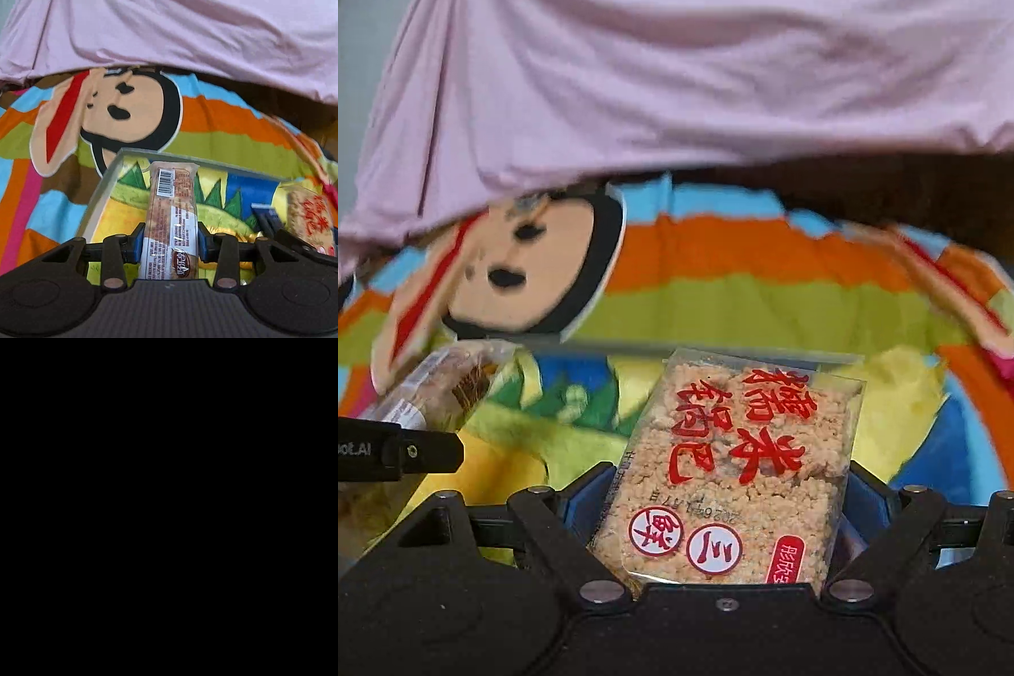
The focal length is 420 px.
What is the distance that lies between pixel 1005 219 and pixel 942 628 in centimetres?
56.2

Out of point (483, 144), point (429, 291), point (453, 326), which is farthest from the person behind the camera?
point (483, 144)

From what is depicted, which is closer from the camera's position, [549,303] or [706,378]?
[706,378]

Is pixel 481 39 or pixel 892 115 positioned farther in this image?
pixel 481 39

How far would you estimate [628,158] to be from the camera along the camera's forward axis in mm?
471

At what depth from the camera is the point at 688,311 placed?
32.6 centimetres

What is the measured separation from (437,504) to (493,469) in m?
0.207

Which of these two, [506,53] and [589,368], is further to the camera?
[506,53]

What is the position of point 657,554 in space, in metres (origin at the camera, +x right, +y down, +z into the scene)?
(-0.006, 0.056, 0.101)

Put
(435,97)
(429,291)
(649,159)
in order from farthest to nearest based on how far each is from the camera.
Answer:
(435,97)
(649,159)
(429,291)

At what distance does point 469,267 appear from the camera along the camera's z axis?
17.06 inches

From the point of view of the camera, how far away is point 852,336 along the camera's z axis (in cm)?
29.0

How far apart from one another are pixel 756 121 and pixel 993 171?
12.66 inches

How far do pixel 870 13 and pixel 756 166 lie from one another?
8.67 inches

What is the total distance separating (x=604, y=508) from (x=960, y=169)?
64.3 centimetres

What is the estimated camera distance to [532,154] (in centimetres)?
52.5

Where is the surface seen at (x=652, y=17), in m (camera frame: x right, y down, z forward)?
(-0.044, -0.409, 0.429)

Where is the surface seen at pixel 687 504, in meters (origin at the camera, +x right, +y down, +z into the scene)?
(0.003, 0.045, 0.111)

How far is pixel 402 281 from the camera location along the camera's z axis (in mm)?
486

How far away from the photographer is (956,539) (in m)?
0.071

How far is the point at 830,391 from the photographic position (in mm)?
136

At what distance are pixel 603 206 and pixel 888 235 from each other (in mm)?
305

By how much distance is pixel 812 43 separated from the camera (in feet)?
1.126
